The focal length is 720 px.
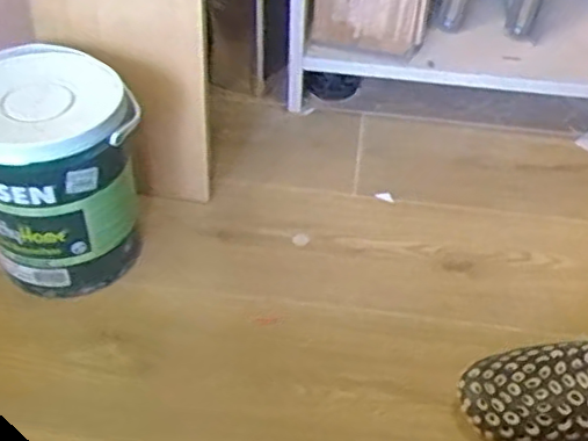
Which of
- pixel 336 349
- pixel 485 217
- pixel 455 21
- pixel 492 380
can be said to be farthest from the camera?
pixel 455 21

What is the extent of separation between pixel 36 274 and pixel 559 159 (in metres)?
0.720

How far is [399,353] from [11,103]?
475 mm

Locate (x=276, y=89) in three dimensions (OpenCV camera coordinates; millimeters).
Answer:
(-27, -203, 1129)

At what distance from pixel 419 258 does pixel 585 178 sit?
0.994 ft

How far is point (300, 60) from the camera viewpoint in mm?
1018

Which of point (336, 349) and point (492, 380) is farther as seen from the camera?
point (336, 349)

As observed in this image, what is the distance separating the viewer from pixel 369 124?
1.055 meters

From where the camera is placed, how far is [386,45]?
3.353 feet

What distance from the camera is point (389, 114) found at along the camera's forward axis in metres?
1.092

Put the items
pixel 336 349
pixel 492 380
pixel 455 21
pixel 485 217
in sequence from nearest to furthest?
pixel 492 380
pixel 336 349
pixel 485 217
pixel 455 21

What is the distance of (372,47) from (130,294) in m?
0.486

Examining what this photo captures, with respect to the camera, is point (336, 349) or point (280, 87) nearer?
point (336, 349)

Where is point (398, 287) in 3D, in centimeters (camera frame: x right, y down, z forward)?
(12.2, 7.8, 84.6)

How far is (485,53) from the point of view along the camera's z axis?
104.4 centimetres

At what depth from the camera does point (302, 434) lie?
70.1cm

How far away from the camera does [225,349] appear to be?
772 millimetres

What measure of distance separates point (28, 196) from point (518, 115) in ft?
2.407

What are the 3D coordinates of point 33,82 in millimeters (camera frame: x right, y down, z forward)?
(-270, -142, 757)

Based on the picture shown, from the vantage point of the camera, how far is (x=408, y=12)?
99.6 centimetres

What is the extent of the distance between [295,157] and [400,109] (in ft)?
0.675

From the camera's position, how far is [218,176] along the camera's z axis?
37.77 inches

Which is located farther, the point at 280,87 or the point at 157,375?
the point at 280,87
